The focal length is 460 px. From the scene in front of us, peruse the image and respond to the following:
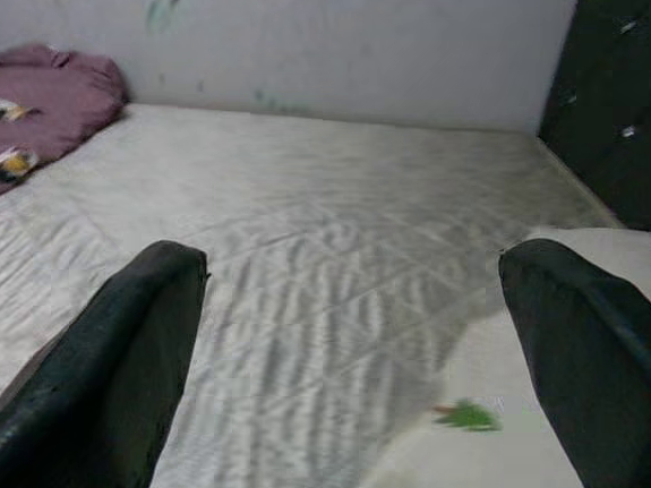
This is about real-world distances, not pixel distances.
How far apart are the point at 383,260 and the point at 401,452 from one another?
0.43m

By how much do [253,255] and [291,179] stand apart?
0.29 m

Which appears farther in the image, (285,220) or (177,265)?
(285,220)

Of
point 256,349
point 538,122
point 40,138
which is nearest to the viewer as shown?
point 256,349

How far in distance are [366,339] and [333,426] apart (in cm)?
14.0

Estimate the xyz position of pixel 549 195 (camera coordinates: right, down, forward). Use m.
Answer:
(0.486, -0.106, 1.003)

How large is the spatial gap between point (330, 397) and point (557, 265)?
1.583ft

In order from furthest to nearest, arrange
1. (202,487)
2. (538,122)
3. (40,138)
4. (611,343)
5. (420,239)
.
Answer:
(538,122)
(40,138)
(420,239)
(202,487)
(611,343)

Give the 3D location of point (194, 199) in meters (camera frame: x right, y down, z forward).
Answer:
(-0.256, -0.086, 0.900)

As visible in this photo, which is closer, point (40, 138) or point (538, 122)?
point (40, 138)

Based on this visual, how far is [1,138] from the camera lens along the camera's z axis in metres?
1.02

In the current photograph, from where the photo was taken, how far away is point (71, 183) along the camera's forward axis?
92.8 cm

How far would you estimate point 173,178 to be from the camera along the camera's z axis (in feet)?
3.18

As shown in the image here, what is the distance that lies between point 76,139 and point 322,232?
2.220 feet

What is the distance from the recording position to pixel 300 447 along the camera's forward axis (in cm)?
48.2

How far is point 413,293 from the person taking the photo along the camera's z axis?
70.1cm

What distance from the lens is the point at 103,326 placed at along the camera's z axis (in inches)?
2.56

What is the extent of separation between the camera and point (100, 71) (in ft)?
4.20

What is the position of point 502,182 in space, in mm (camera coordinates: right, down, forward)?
(399, -139, 1046)

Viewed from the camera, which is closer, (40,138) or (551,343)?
(551,343)

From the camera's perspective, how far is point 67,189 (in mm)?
909

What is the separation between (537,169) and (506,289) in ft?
3.72

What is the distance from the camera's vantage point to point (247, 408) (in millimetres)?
517
